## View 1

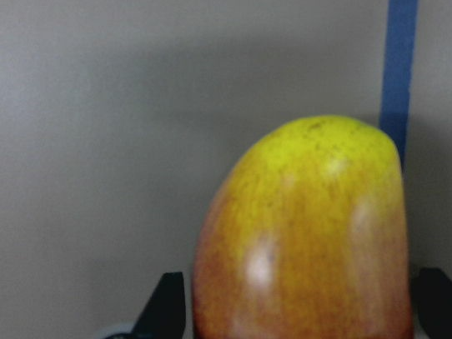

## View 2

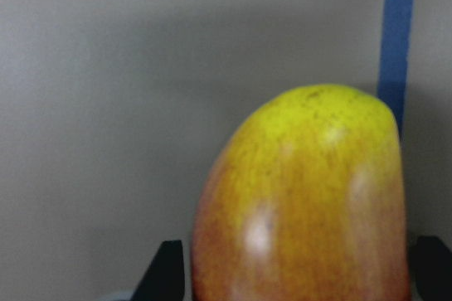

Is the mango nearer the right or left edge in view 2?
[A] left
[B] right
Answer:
B
